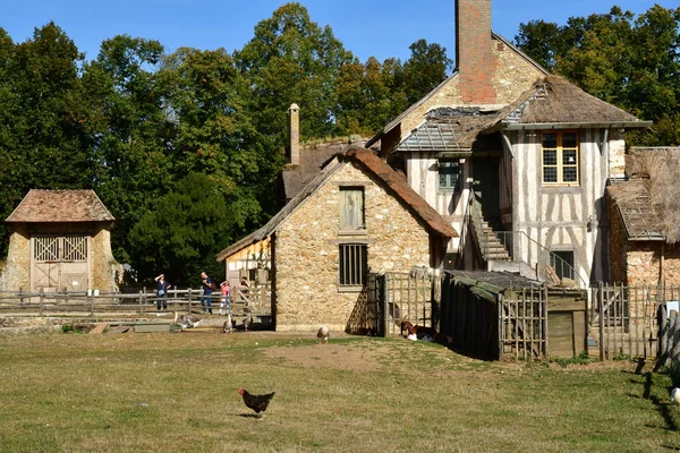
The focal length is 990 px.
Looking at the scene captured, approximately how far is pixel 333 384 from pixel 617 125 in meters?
16.6

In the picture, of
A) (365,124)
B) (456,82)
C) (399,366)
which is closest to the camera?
(399,366)

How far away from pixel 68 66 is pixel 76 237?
37.0 ft

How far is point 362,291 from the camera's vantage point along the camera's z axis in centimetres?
3042

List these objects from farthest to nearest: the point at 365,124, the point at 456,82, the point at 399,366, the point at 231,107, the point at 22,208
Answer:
the point at 365,124 → the point at 231,107 → the point at 22,208 → the point at 456,82 → the point at 399,366

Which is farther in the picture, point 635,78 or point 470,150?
point 635,78

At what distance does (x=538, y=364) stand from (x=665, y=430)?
716 centimetres

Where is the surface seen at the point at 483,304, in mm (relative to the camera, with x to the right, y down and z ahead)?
(3356, 1817, 23078)

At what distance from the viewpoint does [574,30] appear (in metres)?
70.6

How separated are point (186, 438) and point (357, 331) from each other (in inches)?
660

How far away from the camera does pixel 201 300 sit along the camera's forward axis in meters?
38.3

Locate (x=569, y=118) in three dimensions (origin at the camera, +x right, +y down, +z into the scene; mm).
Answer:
(7341, -3462, 31531)

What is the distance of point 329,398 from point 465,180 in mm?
17654

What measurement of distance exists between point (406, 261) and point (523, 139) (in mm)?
5555

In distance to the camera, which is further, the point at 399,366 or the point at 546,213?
the point at 546,213

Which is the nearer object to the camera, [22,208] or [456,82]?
[456,82]

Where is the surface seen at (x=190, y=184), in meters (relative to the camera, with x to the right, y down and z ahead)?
(-7.42, -2.12, 49.06)

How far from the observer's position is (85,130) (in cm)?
5334

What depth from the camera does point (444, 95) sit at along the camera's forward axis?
3762 centimetres

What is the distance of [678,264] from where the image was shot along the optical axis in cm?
3094

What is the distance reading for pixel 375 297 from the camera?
28.9m

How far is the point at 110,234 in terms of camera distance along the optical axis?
5159 centimetres

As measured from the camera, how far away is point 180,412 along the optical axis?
15.4 m
